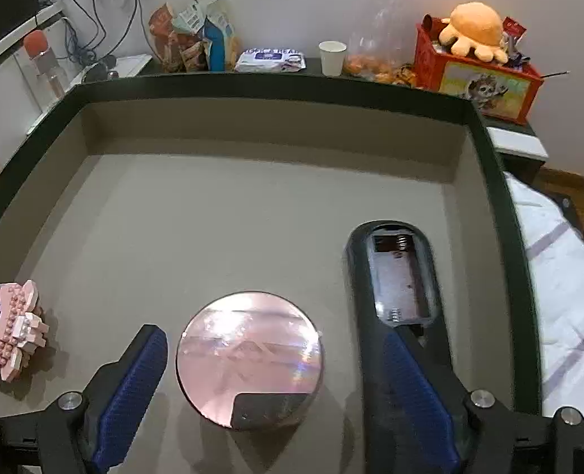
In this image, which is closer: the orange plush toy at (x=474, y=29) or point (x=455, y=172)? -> Point (x=455, y=172).
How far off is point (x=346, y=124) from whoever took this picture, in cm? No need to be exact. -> Looks like 21 cm.
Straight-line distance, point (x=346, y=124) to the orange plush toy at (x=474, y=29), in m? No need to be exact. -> Roughly 0.75 m.
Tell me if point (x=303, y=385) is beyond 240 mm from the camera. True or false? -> False
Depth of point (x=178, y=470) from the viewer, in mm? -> Looks like 120 mm.
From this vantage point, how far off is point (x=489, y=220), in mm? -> 152 mm.
